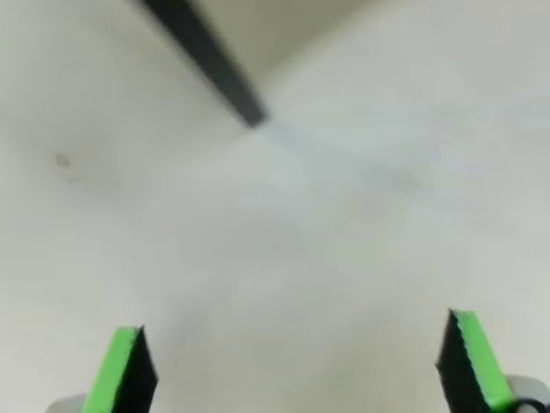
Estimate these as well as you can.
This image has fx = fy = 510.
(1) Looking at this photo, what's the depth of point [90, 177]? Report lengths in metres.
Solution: 0.228 m from the camera.
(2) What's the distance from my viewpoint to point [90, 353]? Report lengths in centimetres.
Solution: Maybe 22.6 cm.
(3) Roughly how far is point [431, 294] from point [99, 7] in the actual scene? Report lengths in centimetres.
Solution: My estimate is 20.8 cm.
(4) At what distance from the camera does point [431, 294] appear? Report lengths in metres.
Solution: 0.222 m.
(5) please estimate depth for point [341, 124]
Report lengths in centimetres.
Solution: I'd estimate 22.5 cm.
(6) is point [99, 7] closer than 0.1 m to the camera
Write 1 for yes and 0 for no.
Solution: 0
